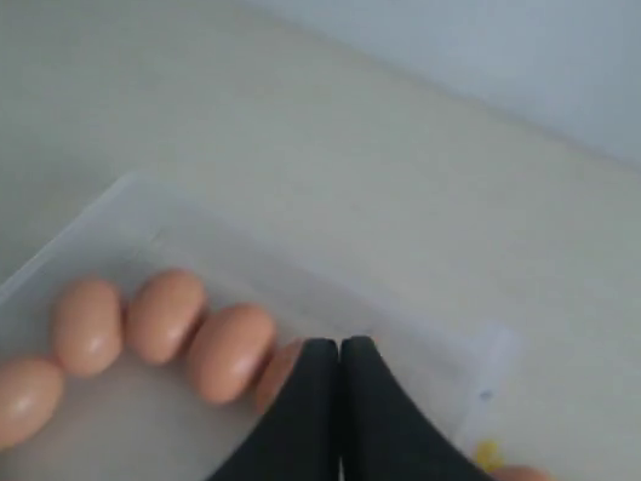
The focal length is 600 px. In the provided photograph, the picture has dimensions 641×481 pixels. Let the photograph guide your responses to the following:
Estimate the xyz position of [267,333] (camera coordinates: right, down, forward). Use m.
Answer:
(-0.029, 0.050, 0.323)

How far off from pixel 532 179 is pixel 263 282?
0.220 metres

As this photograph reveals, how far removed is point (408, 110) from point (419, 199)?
0.315 ft

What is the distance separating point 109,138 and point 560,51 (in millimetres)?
343

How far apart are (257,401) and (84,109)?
30.2cm

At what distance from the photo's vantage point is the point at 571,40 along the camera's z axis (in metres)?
0.412

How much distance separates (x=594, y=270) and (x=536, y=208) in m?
0.060

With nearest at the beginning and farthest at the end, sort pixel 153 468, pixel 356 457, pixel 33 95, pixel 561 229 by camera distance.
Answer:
pixel 356 457 → pixel 153 468 → pixel 561 229 → pixel 33 95

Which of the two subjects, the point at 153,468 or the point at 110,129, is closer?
the point at 153,468

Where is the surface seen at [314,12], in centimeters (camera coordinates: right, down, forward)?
(-0.5, -20.5, 53.2)

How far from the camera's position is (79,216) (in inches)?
16.48

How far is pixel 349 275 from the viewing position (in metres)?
0.397

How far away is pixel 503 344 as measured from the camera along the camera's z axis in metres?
0.372

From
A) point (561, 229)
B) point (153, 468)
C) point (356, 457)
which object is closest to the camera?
point (356, 457)

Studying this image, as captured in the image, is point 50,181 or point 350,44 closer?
point 50,181

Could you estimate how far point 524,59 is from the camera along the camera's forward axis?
44.6 centimetres

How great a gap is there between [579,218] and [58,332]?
0.350m

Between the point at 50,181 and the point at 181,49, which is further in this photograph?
the point at 181,49

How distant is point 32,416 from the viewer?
30.4 cm

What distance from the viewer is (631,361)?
0.368 meters

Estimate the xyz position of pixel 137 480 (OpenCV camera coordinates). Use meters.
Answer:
(-0.096, 0.126, 0.323)

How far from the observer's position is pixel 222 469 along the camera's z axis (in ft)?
0.248

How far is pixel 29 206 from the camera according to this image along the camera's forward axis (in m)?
0.426
